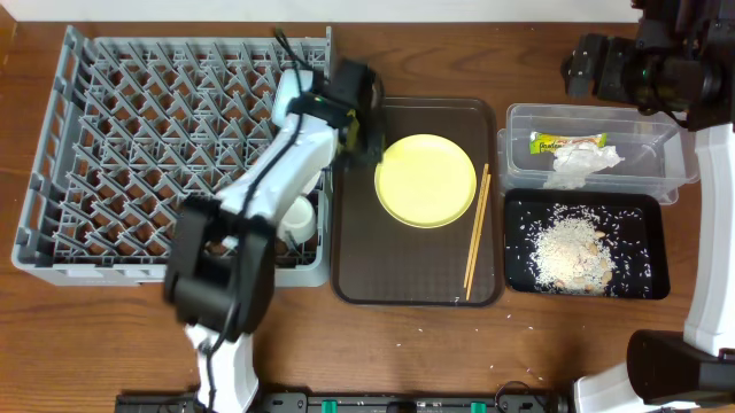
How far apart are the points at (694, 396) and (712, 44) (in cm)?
29.4
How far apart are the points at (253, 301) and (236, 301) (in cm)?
1.9
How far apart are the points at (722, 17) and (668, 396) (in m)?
0.318
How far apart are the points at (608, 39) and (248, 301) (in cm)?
46.4
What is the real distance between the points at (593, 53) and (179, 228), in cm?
47.1
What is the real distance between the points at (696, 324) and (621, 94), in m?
0.259
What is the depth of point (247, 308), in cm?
50.0
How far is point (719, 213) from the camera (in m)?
0.416
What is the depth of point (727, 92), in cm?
39.7
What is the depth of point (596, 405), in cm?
62.8
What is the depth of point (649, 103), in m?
0.544
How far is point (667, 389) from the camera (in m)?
0.437
